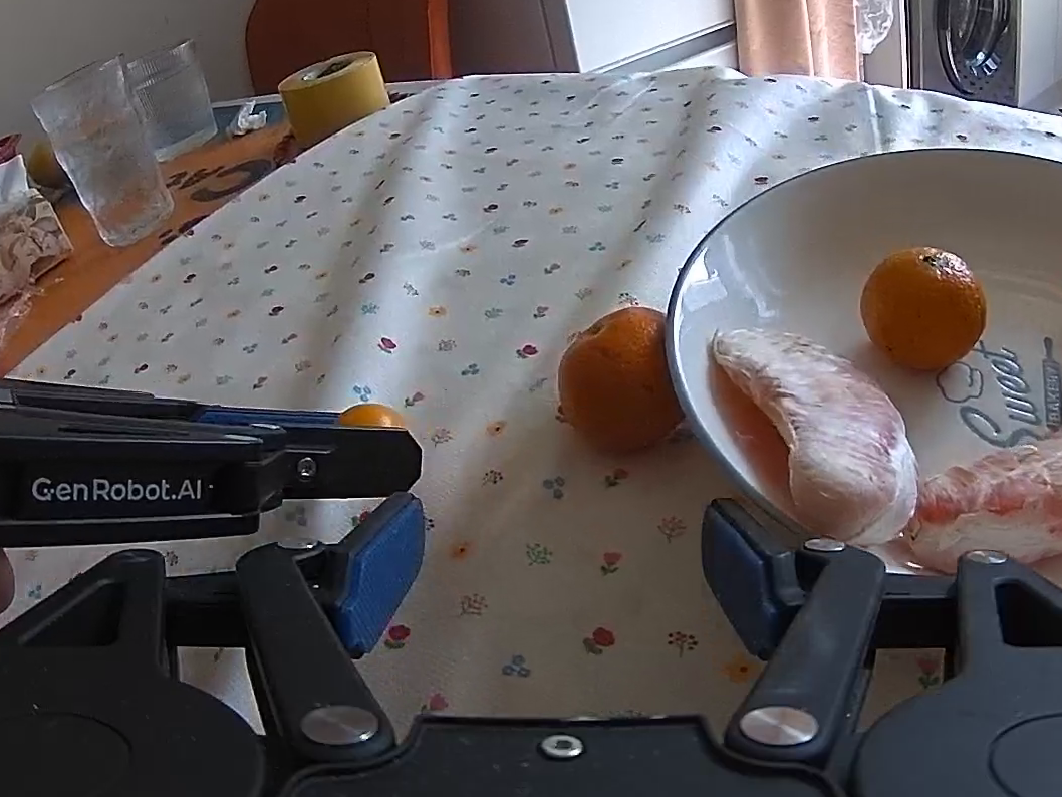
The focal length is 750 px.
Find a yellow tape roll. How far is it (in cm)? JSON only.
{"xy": [340, 90], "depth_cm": 51.0}
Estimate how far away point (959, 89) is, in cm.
155.7
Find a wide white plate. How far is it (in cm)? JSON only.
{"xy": [787, 262], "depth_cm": 24.8}
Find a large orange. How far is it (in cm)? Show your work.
Position in the image: (614, 384)
Edge pixels: (604, 318), (628, 451)
Apparent size = sqrt((628 - 604)**2 + (451 - 318)**2) = 135 px
True size ~ 3.9 cm
Distance = focal length * true size / apparent size = 750 * 3.9 / 135 = 21.7 cm
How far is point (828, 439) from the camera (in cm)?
15.3
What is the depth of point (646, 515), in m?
0.203
